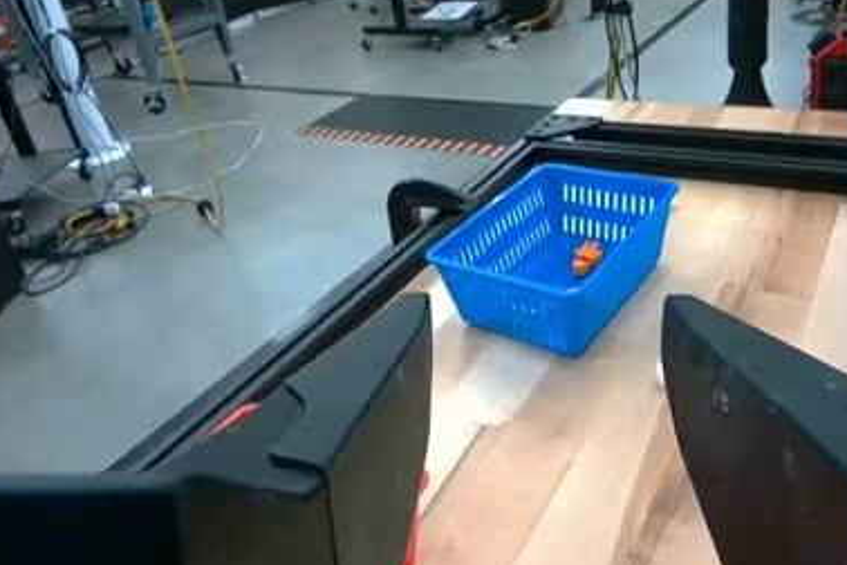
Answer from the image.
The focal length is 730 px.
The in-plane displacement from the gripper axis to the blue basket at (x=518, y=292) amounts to 0.9 cm to the right and 14.4 cm down.
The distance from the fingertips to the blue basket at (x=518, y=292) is 32.4 cm.
